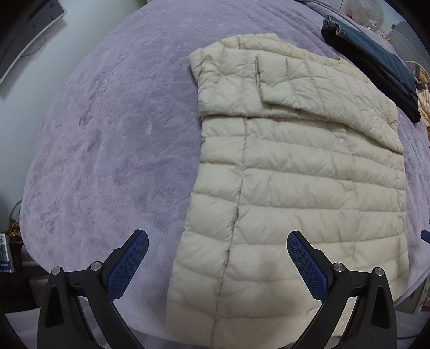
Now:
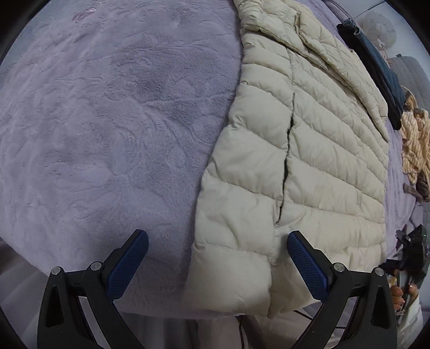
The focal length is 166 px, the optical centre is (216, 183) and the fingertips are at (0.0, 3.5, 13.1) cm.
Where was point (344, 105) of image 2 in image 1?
[323, 151]
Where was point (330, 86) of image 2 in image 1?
[300, 138]
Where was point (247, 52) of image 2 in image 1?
[201, 148]
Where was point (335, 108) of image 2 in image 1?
[303, 167]
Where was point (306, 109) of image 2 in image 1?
[257, 191]
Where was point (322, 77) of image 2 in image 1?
[288, 134]
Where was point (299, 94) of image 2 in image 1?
[249, 179]
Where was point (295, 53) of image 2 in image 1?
[254, 119]
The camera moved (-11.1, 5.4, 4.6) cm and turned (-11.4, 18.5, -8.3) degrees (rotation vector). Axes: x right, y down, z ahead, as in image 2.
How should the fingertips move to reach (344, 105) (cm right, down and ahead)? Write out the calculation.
Same point in image 1: (323, 151)
Lens distortion: too large to triangulate
Estimated depth ~ 18.1 cm
Right of the camera ~ 20.2 cm
Down from the camera ~ -12.4 cm
From the fingertips = (right, down, depth) - fingertips = (20.2, -12.4, 18.1) - (0.0, 3.5, 13.1) = (20.2, -15.9, 5.0) cm
Is that point where the fingertips would close? no
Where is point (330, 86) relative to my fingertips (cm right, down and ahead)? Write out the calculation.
Same point in image 1: (300, 138)
Lens distortion: too large to triangulate
Estimated depth ~ 17.3 cm
Right of the camera ~ 17.2 cm
Down from the camera ~ -14.7 cm
From the fingertips = (right, down, depth) - fingertips = (17.2, -14.7, 17.3) - (0.0, 3.5, 13.1) = (17.2, -18.2, 4.2) cm
Is that point where the fingertips would close? no
